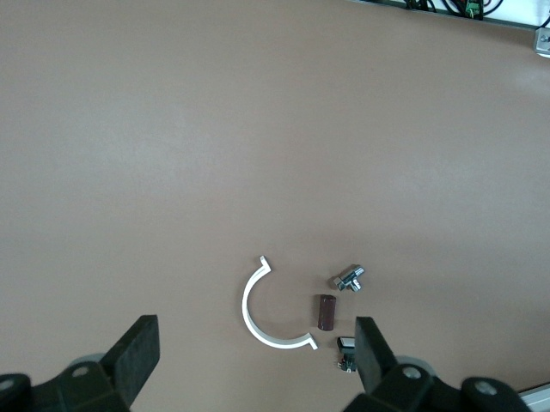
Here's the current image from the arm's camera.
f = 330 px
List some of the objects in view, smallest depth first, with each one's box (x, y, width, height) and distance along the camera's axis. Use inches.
dark brown cylinder: [318, 294, 18, 36]; 24.3 in
black electrical component: [337, 336, 20, 37]; 24.3 in
white curved plastic piece: [242, 256, 76, 94]; 24.7 in

